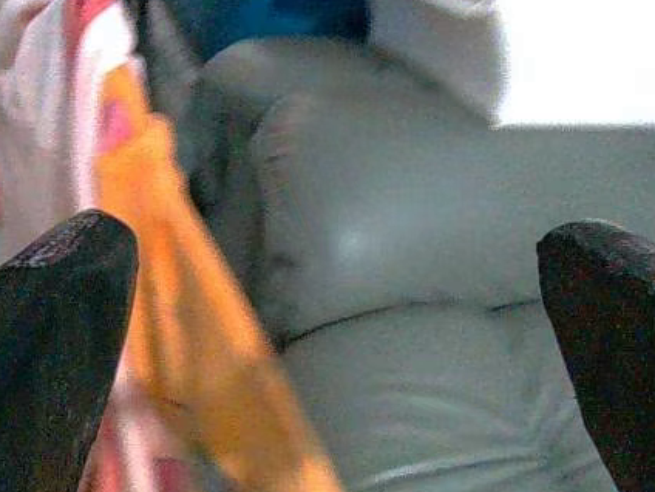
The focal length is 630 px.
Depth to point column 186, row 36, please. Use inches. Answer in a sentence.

The range from the camera to point column 186, row 36 is 39.9 inches.

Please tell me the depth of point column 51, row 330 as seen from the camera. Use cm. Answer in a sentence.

In this image, the depth of point column 51, row 330 is roughly 6.9 centimetres.

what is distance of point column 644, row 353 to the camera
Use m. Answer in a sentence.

The estimated depth of point column 644, row 353 from the camera is 0.078 metres.

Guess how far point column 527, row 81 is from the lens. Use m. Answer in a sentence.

Point column 527, row 81 sits 0.600 metres from the camera.

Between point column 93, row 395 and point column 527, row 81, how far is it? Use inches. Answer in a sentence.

Point column 93, row 395 lies at a distance from point column 527, row 81 of about 23.2 inches.

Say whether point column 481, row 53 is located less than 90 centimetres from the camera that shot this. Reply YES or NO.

YES

